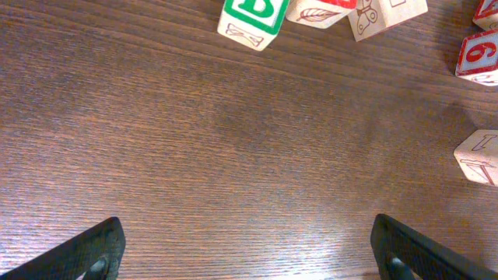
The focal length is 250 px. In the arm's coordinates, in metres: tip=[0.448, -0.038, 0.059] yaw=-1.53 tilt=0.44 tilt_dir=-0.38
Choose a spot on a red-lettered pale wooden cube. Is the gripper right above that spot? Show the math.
Red-lettered pale wooden cube: at (478, 58)
Spot straight below the gripper: (228, 188)
Gap right in the picture ≈ 0.172 m
Gap up in the picture ≈ 0.087 m
Picture right, in the arm's axes = (cos(yaw), sin(yaw)) = (cos(-1.53), sin(-1.53)) = (0.041, -0.999)
Picture up, in the arm's axes = (-sin(yaw), cos(yaw)) = (0.999, 0.041)
Move = gap right × picture right + gap up × picture up = 0.172 × (0.041, -0.999) + 0.087 × (0.999, 0.041) = (0.094, -0.168) m
Target = tip + move = (0.448, -0.038) + (0.094, -0.168) = (0.542, -0.206) m
Length of the move = √(0.094² + (-0.168)²) = 0.193 m
Lined up (within 0.02 m)? 0.193 ≥ 0.02, so no
